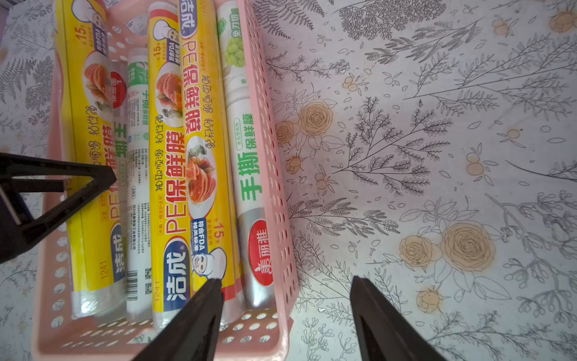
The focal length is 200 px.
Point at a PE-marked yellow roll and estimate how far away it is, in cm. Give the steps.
Location: (215, 261)
Edge pixels: (186, 164), (229, 159)
Span in the image = √((229 − 186)² + (164 − 159)²) = 43 px
Real span ≈ 3.8 cm
Distance from the camera = focal length × real span ÷ span in the image = 200 × 3.8 ÷ 43 = 17.7 cm
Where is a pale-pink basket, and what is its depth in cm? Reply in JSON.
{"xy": [65, 339], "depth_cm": 20.0}
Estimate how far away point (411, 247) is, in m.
0.190
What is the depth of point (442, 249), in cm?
18.3
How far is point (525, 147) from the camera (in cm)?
17.7
